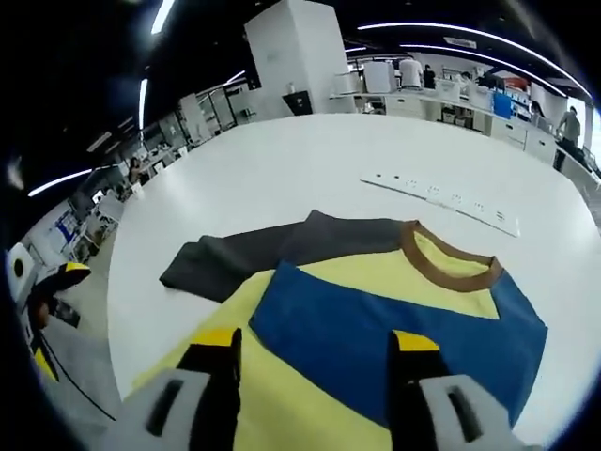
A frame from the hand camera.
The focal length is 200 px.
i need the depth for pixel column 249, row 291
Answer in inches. 7.6 inches
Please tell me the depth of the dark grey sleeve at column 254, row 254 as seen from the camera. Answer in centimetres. 25.5 centimetres
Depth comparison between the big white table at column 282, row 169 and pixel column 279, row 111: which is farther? pixel column 279, row 111
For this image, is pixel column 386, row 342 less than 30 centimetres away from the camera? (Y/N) Y
